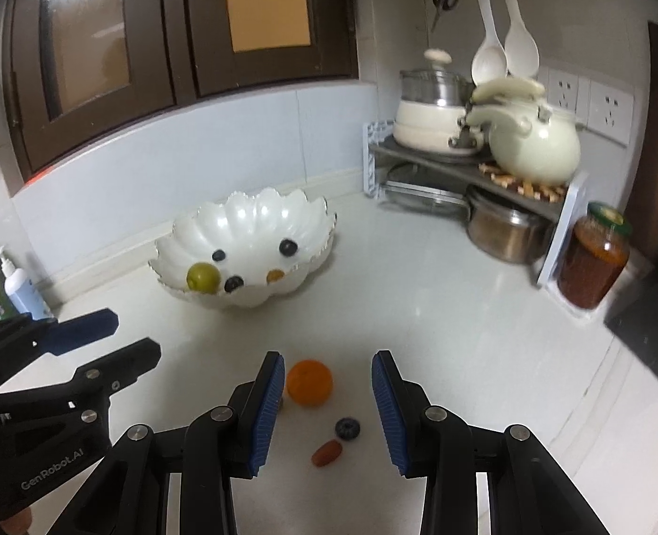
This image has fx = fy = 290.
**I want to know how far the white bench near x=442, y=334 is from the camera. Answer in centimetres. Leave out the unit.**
31.7

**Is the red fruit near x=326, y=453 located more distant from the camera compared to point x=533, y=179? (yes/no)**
no

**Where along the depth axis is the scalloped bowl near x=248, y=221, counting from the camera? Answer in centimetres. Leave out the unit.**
51.2

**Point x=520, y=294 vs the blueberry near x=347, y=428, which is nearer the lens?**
blueberry near x=347, y=428

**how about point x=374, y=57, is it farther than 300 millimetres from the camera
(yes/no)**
yes

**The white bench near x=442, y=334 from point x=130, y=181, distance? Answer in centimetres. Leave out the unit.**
54.1

